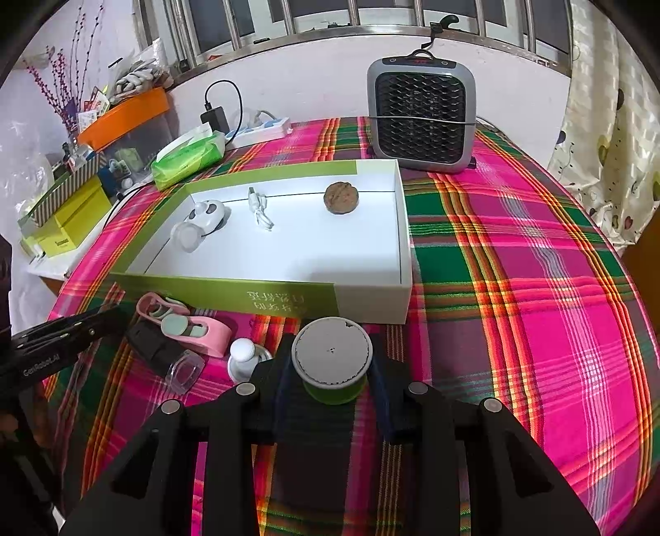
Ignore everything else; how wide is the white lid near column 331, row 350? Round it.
0.03 m

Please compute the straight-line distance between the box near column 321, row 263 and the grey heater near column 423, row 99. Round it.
0.19 m

